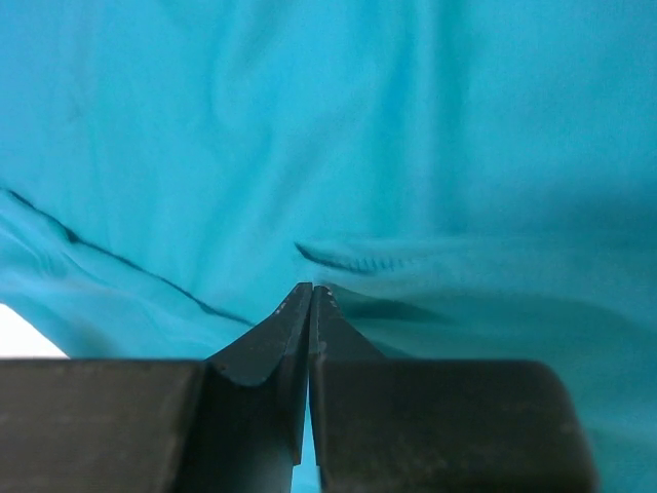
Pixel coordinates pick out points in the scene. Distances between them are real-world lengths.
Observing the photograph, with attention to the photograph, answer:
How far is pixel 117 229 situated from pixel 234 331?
0.11 metres

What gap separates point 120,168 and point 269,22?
0.14m

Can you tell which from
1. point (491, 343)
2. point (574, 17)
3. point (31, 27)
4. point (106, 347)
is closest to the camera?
point (574, 17)

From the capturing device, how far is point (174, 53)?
18.5cm

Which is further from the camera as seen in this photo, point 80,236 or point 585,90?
point 80,236

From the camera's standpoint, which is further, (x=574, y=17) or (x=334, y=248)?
(x=334, y=248)

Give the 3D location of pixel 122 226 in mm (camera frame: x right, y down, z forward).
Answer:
(-128, -16, 248)

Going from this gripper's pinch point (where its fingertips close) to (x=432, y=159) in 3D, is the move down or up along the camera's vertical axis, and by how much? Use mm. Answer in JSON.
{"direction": "up", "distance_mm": 45}

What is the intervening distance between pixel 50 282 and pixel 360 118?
318mm

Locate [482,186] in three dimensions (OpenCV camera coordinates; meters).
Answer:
(0.045, -0.019, 0.117)

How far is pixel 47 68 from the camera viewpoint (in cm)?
25.1

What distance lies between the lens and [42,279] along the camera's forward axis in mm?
335

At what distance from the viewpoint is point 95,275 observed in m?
0.28

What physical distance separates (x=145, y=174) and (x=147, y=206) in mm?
19

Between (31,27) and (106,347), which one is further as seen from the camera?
(106,347)

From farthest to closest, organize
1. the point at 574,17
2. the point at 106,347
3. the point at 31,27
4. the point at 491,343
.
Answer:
1. the point at 106,347
2. the point at 31,27
3. the point at 491,343
4. the point at 574,17

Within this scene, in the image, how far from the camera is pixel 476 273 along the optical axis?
122mm

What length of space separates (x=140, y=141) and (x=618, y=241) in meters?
0.22

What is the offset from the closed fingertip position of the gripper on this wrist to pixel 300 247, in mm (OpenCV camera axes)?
(-5, -19, 8)

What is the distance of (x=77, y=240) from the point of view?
0.29 meters

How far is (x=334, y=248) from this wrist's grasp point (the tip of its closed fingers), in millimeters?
20

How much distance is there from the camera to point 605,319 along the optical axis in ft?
0.35

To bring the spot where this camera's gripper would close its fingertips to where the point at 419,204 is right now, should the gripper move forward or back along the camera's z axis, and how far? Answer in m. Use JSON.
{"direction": "back", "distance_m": 0.023}

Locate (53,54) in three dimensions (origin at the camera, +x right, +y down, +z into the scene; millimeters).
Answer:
(-169, -121, 244)

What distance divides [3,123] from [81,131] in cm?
11.8

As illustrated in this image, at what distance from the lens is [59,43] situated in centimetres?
23.7

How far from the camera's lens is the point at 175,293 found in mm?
228
